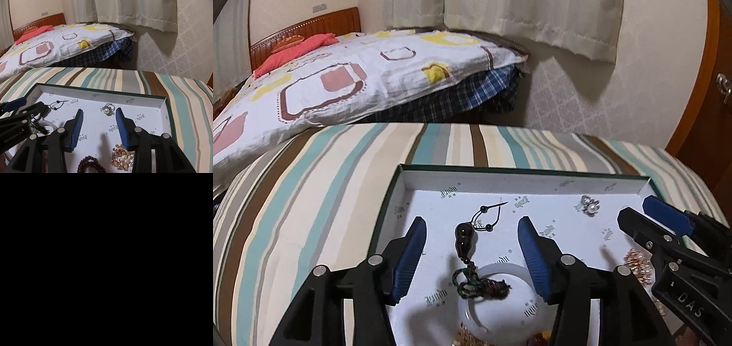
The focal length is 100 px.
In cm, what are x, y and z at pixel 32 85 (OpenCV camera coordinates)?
(-25.7, -0.6, 26.9)

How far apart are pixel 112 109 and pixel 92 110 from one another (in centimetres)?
4.2

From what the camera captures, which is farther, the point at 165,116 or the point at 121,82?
the point at 121,82

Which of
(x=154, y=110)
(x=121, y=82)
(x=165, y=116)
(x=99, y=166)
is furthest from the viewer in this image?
(x=121, y=82)

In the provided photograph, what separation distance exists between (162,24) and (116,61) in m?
0.67

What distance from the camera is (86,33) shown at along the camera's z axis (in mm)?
660

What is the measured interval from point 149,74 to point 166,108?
0.603ft

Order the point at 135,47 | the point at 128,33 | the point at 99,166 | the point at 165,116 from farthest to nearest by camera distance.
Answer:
1. the point at 135,47
2. the point at 128,33
3. the point at 165,116
4. the point at 99,166

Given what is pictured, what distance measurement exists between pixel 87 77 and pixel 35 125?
190mm

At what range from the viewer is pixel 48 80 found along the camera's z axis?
27.9cm

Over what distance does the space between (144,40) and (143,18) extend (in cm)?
19.9

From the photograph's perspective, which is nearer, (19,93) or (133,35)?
(19,93)

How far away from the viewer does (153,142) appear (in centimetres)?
6.5

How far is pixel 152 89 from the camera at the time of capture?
23.2cm

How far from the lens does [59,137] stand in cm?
6.4

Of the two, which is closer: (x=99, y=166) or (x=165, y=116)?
(x=99, y=166)

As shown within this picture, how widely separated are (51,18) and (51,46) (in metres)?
2.07

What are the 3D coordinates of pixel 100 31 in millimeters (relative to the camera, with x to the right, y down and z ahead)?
(-39, -427, 673)

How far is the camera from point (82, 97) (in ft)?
0.71

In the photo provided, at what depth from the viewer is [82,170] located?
104 mm

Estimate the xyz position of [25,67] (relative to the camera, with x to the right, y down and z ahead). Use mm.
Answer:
(-453, -113, 403)

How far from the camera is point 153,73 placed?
1.071 feet

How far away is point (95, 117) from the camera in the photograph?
7.29 inches
